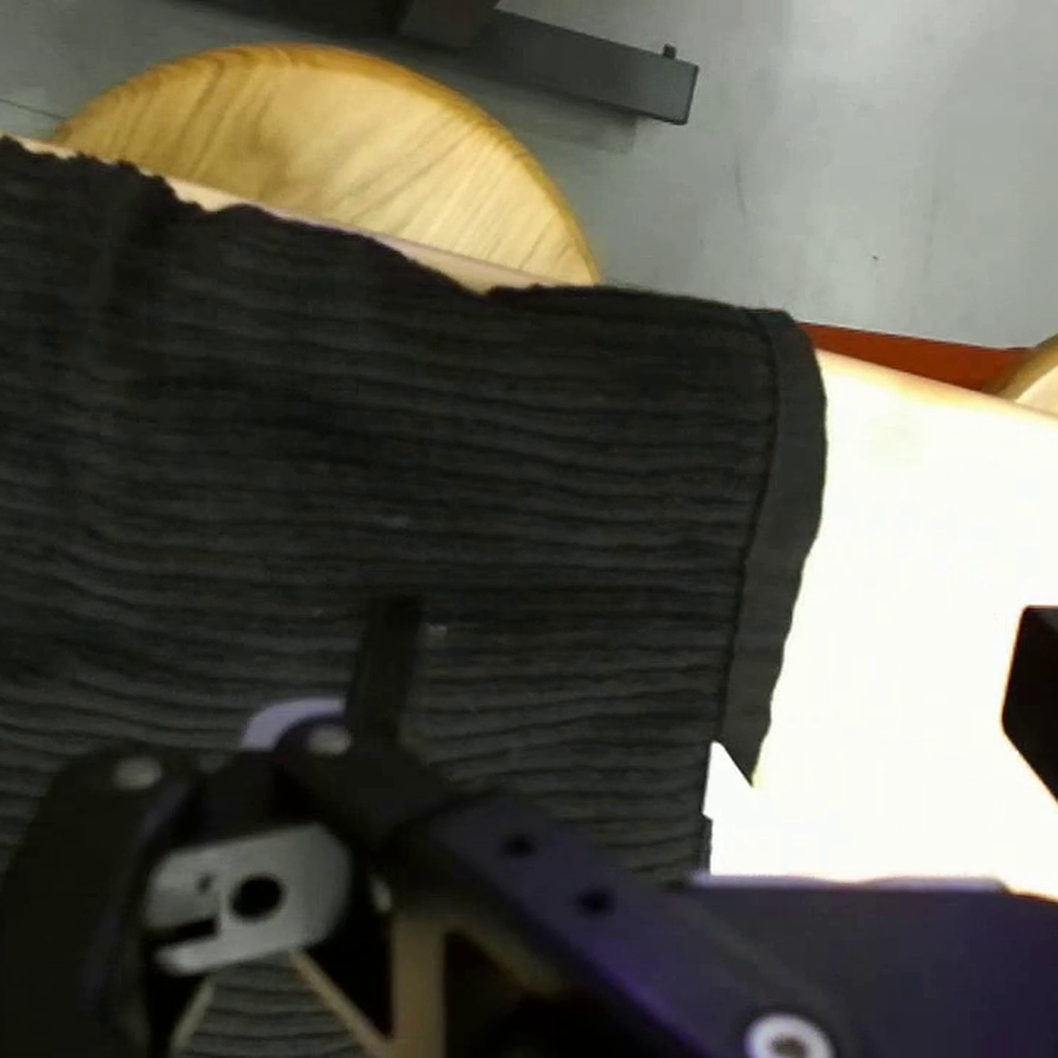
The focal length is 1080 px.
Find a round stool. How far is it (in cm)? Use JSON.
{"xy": [304, 127], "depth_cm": 53.1}
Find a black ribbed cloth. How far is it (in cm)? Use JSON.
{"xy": [166, 428], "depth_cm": 20.8}
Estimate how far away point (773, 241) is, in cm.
133.3
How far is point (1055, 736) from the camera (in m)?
0.148
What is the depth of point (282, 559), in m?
0.211
